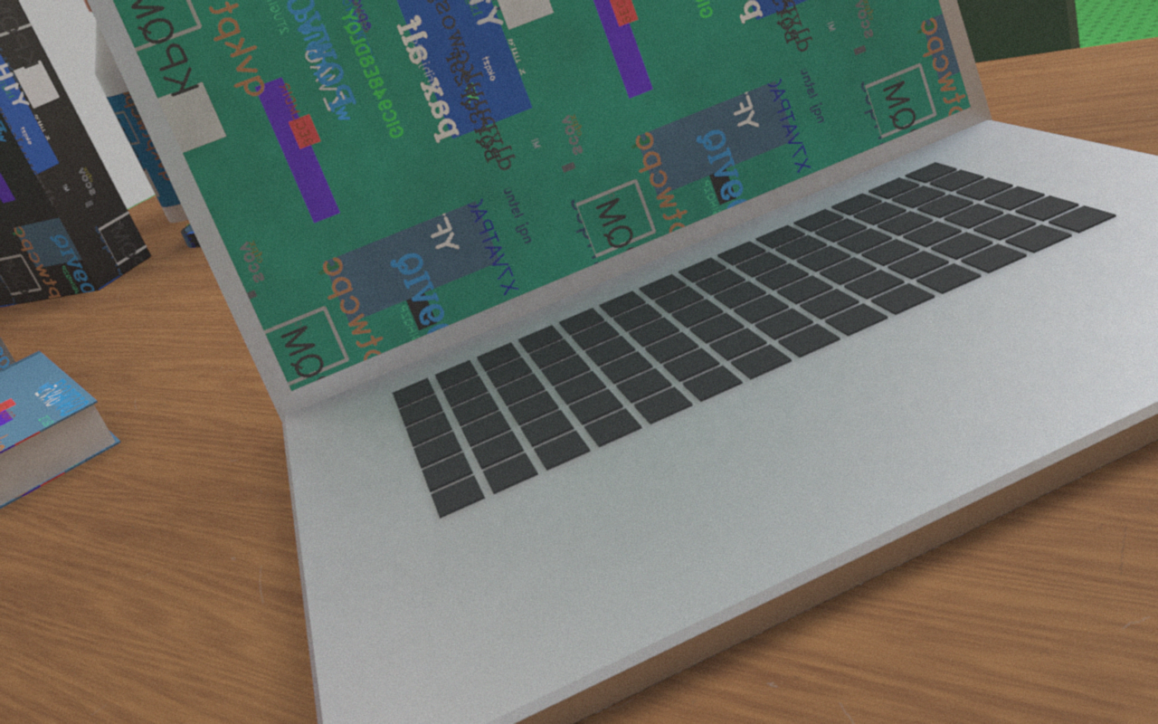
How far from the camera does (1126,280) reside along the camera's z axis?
0.350m

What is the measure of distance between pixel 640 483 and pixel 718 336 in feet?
0.297

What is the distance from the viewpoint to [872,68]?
1.649 feet

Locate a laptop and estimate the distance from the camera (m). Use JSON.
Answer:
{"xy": [635, 317], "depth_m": 0.441}

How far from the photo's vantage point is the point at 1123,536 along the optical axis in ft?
0.876

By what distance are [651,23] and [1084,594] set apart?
1.033 feet

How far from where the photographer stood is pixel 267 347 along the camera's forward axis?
46.1 centimetres

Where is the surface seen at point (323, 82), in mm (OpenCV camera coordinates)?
(-107, -116, 452)

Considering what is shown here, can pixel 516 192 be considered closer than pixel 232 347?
Yes

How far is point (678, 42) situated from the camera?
482mm

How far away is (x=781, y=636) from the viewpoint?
10.75 inches

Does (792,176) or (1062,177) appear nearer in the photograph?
(1062,177)

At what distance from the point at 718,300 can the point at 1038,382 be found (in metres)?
0.144

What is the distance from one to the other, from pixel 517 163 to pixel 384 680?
0.254 m

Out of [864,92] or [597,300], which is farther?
[864,92]

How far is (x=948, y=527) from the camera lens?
280 mm

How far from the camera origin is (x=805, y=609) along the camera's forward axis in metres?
0.276

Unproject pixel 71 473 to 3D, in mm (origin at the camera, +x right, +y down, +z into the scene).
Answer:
(-242, 53, 516)
